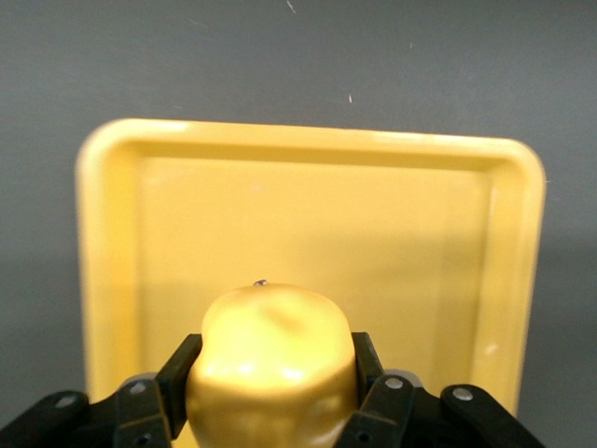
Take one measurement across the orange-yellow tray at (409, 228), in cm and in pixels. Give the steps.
True span ≈ 34.7 cm
Edge pixels: (81, 258), (534, 270)
Span in the image = √((534 − 81)² + (270 − 258)²) = 453 px
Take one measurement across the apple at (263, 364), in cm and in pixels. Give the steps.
True span ≈ 6.1 cm
Edge pixels: (193, 364), (354, 364)
Span in the image = 354 − 193 = 161 px
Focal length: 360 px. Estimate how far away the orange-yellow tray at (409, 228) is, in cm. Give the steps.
Distance from the camera = focal length × true span ÷ span in the image = 360 × 34.7 ÷ 453 = 27.6 cm
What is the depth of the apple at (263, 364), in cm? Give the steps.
Distance from the camera = focal length × true span ÷ span in the image = 360 × 6.1 ÷ 161 = 13.6 cm
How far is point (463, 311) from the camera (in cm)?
31.5
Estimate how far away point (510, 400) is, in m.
0.314
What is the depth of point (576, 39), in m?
0.295
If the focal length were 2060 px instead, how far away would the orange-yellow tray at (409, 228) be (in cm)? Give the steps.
Distance from the camera = focal length × true span ÷ span in the image = 2060 × 34.7 ÷ 453 = 157.8 cm
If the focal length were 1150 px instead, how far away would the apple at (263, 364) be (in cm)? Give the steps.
Distance from the camera = focal length × true span ÷ span in the image = 1150 × 6.1 ÷ 161 = 43.6 cm
